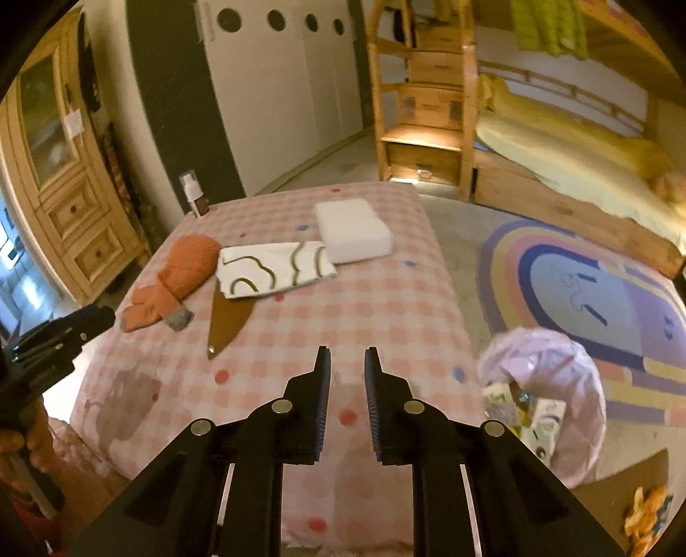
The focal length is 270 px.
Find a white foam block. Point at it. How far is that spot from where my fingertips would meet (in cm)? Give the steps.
Where the fingertips would meet: at (348, 364), depth ≈ 12.9 cm
White foam block: at (354, 232), depth ≈ 27.4 cm
Ahead = object depth - fingertip depth = 27.4 - 12.9 = 14.5 cm
Right of the fingertips ≈ 0.7 cm
Down from the fingertips ≈ -9.9 cm
Straight-line distance = √(ahead² + right² + down²) = √(14.5² + 0.7² + (-9.9)²) = 17.6 cm
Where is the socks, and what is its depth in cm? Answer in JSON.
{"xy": [172, 279], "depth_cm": 26.6}
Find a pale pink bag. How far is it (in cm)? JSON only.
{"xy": [545, 377], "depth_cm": 36.5}
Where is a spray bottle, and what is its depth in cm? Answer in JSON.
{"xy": [193, 195], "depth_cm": 40.6}
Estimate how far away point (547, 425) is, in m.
0.294
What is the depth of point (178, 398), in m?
0.190
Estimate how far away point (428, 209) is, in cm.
114.2
